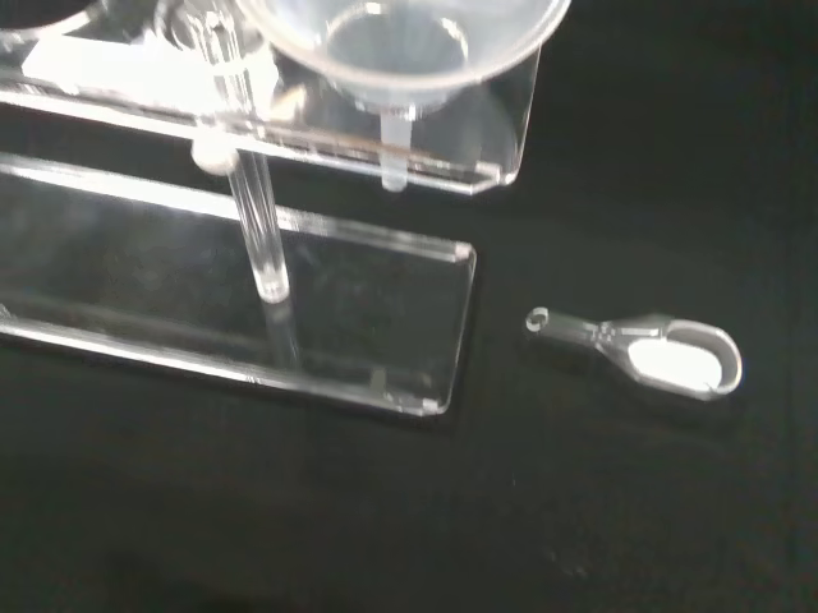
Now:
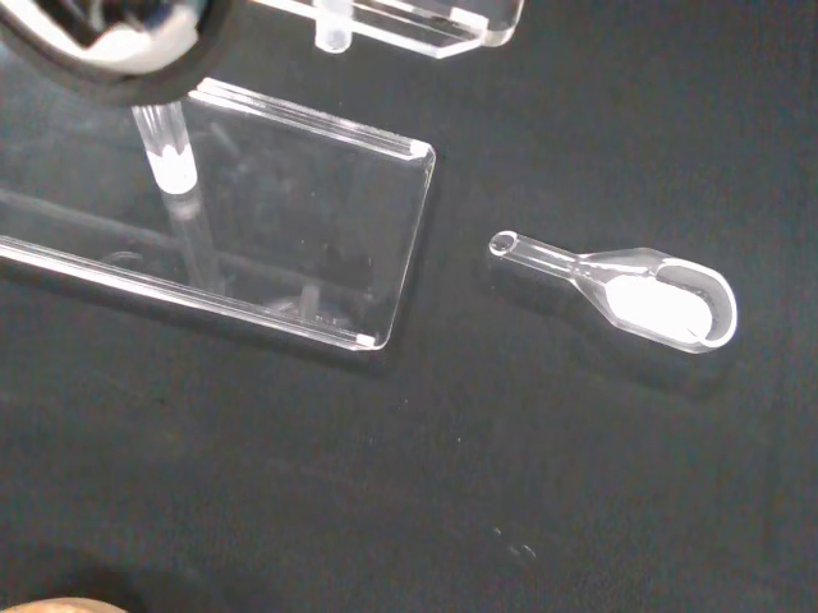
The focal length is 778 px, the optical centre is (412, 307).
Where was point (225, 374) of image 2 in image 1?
[321, 440]
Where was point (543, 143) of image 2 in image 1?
[563, 237]
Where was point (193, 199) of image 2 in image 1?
[285, 305]
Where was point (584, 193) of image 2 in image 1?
[601, 274]
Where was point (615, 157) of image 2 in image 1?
[624, 243]
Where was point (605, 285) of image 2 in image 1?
[626, 348]
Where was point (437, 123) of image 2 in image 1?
[474, 228]
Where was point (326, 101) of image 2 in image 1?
[384, 220]
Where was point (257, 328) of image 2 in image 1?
[343, 402]
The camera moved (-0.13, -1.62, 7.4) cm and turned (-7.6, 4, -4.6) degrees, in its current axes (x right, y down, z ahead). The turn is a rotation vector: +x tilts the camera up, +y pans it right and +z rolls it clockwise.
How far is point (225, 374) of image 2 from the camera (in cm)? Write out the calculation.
Same point in image 1: (321, 440)
Lens distortion: small
Corrected for the turn = (321, 440) rotated by (7.6, -4, 4.6) degrees = (261, 327)
Parallax in y = 327 − 374 = -47 px
Pixels from centre = 327 − 307 = 20 px
Depth = (focal length × move down − pixels from centre × move ahead) / parallax = (778 × (-1.62) − 20 × 7.4) / (-47) = (-1260.36 − 148) / (-47) = -1408.36 / (-47) = 30.0 cm
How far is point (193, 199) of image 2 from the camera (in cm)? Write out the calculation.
Same point in image 1: (285, 305)
Lens distortion: small
Corrected for the turn = (285, 305) rotated by (7.6, -4, 4.6) degrees = (232, 188)
Parallax in x = 232 − 193 = 39 px
Pixels from centre = 232 − 412 = -180 px
Depth = (focal length × move right − pixels from centre × move ahead) / parallax = (778 × (-0.13) − (-180) × 7.4) / 39 = (-101.14 − (-1332)) / 39 = 1230.86 / 39 = 31.6 cm
